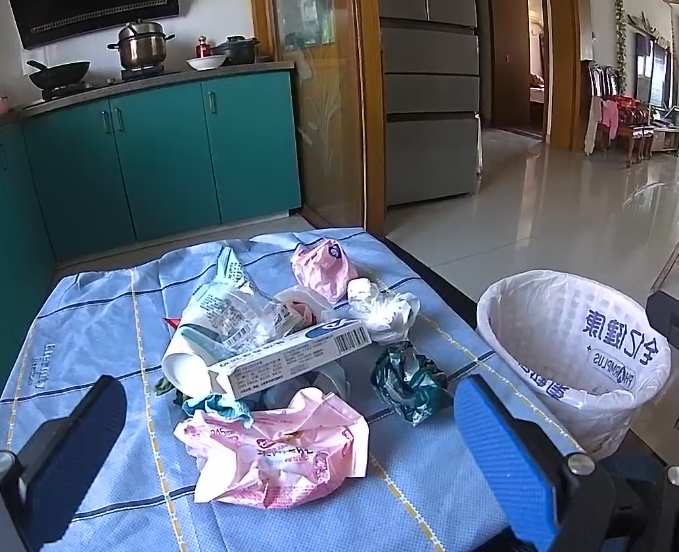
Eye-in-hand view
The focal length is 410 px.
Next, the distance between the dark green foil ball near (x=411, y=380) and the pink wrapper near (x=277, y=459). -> About 0.126m.
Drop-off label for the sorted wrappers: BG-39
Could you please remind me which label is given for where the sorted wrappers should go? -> The sorted wrappers should go to BG-39.
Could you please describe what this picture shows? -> Crumpled wrappers, a paper cup and a slim white box lie heaped on a covered surface between two gripper jaws, with a lined bin to the right and a kitchen behind.
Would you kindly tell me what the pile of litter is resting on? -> It is resting on a blue cloth with dark lines and dashed yellow stripes.
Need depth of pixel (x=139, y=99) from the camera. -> About 1.469m.
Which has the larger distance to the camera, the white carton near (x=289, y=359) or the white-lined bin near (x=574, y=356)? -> The white-lined bin.
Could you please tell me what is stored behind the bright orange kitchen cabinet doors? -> The kitchen cabinet doors are actually teal green, and they are closed, so their contents can't be seen.
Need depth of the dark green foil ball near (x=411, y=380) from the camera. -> About 0.327m.
